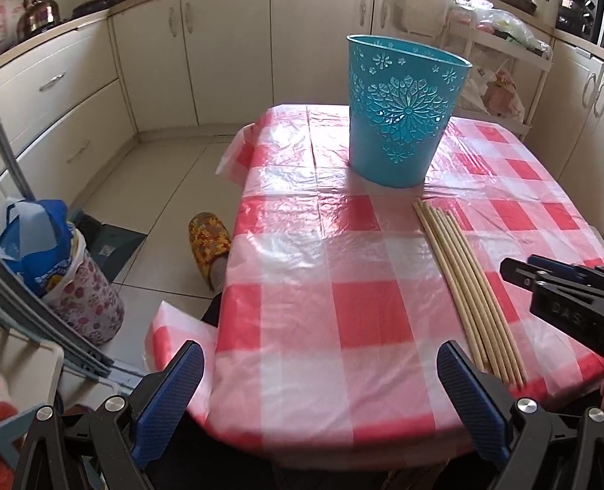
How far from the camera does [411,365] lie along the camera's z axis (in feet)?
0.590

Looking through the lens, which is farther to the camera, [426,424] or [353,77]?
[353,77]

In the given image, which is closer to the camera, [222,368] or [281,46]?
[222,368]

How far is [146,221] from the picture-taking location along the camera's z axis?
0.916 metres

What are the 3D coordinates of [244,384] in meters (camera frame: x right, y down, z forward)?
(-0.039, 0.090, 0.171)

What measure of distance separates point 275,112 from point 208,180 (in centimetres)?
67.3

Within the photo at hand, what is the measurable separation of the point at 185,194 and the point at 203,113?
458 mm

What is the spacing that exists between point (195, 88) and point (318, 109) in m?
0.917

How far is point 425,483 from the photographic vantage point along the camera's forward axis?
12.74 inches

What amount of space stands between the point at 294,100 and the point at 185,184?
557 mm

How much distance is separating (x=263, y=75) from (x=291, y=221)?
1.018 metres

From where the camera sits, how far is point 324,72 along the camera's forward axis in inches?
39.11

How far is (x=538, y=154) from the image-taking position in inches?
33.45

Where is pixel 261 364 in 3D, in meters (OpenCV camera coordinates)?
(-0.028, 0.080, 0.181)

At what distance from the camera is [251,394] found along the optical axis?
16.6cm

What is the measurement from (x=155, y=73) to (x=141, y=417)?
1408 mm

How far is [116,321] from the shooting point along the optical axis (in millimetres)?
637

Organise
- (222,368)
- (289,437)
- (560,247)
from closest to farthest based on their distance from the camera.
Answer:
(289,437) → (222,368) → (560,247)

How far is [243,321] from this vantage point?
0.203 meters

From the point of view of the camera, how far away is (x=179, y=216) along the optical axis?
3.040 ft

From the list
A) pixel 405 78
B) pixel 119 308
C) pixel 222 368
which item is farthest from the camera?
pixel 119 308

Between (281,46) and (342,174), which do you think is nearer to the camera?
(342,174)

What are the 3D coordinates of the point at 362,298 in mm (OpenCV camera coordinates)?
(47, 42, 220)
